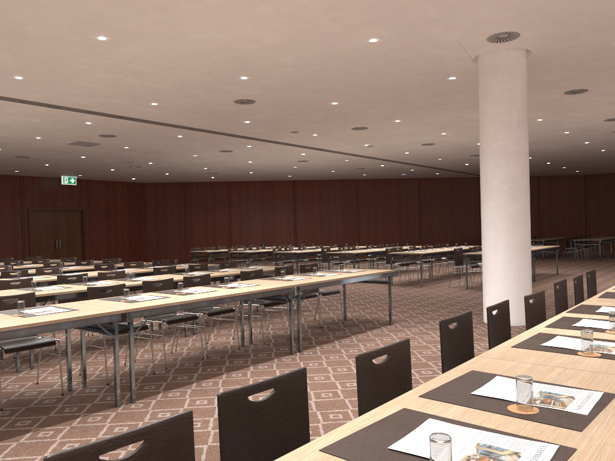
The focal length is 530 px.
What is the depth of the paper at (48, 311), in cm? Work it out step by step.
Opposite edges: (26, 313), (67, 308)
Physical size ≈ 36.5 cm
Size in the image = √((67 - 26)² + (313 - 308)²) = 41 px
Depth = focal length · physical size / size in the image = 530 · 36.5 / 41 = 471.8 cm
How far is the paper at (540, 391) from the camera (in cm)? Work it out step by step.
Opposite edges: (481, 386), (595, 404)
Physical size ≈ 43.3 cm
Size in the image = √((595 - 481)² + (404 - 386)²) = 115 px
Depth = focal length · physical size / size in the image = 530 · 43.3 / 115 = 199.6 cm
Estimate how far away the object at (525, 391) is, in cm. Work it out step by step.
Opposite edges: (524, 374), (524, 412)
Physical size ≈ 13.0 cm
Size in the image = 412 - 374 = 38 px
Depth = focal length · physical size / size in the image = 530 · 13.0 / 38 = 181.3 cm
